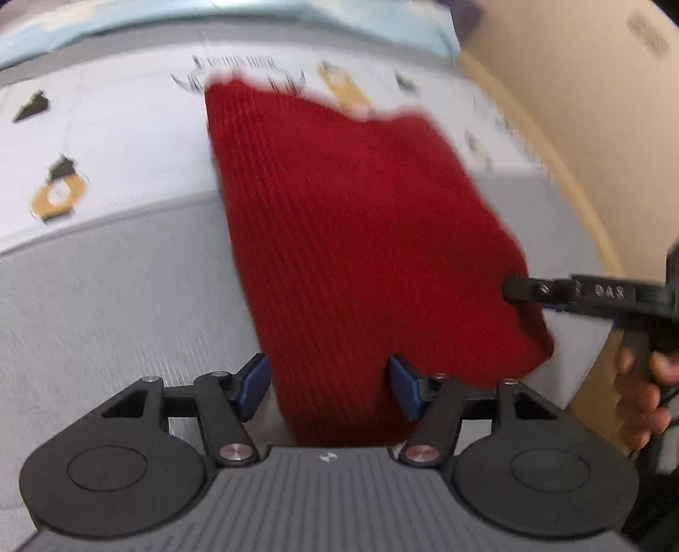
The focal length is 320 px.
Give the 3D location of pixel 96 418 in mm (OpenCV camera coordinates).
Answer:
(-62, 35, 60)

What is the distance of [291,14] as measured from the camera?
0.479 metres

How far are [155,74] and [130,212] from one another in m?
0.242

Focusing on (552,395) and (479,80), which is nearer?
(552,395)

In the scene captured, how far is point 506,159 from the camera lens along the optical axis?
1.791 ft

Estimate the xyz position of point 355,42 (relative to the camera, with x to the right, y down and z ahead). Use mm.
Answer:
(51, -528, 541)

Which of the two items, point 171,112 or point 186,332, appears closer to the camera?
point 186,332

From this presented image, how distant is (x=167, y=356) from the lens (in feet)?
0.647

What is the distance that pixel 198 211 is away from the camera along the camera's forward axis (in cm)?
25.0

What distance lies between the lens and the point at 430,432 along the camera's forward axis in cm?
6.9

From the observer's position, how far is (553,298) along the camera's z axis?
0.648 ft

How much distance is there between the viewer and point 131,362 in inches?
7.28

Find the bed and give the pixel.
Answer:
(105, 297)

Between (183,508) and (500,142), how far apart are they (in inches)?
29.72

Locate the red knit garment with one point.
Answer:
(360, 221)

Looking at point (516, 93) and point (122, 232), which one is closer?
point (122, 232)

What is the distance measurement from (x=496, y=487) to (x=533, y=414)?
0.041 metres

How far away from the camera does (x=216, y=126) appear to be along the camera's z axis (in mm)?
216

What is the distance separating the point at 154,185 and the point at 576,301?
1.164ft
